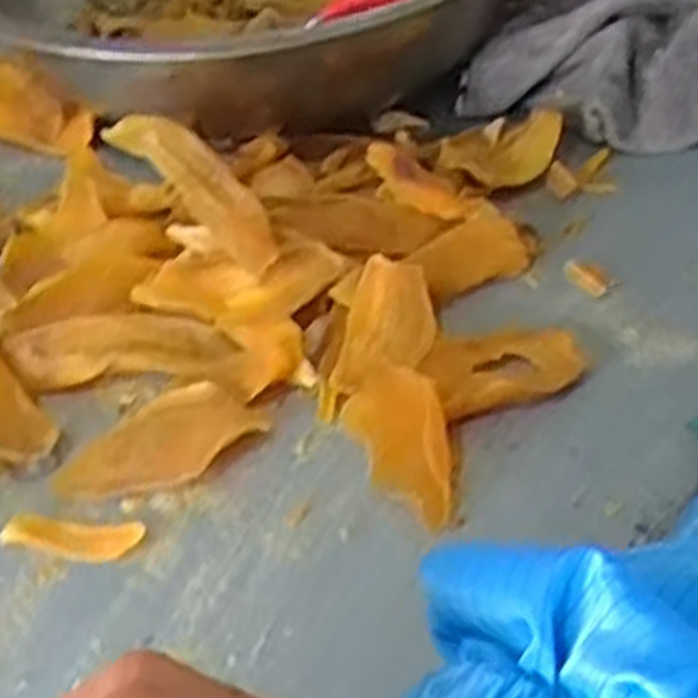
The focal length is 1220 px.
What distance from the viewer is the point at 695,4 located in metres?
0.509

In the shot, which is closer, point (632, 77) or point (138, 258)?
point (138, 258)

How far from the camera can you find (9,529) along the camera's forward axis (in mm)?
388

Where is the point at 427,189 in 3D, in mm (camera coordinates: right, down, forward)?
(30, -62, 470)

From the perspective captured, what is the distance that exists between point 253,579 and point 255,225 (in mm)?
139

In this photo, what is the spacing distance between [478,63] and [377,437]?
0.771 ft

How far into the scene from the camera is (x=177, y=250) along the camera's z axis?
47.4 cm

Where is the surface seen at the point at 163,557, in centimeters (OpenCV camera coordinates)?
(-5.7, 6.4, 37.7)

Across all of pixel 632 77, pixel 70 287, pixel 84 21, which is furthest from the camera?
pixel 84 21

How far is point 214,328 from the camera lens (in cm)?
43.9

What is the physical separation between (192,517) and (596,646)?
0.553ft

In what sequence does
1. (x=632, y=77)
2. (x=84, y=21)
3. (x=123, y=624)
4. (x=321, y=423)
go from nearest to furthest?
1. (x=123, y=624)
2. (x=321, y=423)
3. (x=632, y=77)
4. (x=84, y=21)

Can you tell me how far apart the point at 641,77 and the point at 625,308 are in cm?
12.1

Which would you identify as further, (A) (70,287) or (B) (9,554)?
(A) (70,287)

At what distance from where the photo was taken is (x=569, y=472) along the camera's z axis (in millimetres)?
385

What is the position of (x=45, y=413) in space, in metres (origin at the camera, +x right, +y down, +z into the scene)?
(-0.103, 0.022, 0.418)

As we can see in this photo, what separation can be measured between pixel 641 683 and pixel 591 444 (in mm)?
158

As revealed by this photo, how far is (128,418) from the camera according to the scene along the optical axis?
16.58 inches

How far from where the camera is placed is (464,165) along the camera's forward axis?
47.9 cm

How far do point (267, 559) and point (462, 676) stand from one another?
115 mm

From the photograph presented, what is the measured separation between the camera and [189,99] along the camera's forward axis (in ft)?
1.667

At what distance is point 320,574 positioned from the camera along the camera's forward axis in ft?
1.198

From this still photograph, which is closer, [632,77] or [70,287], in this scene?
[70,287]
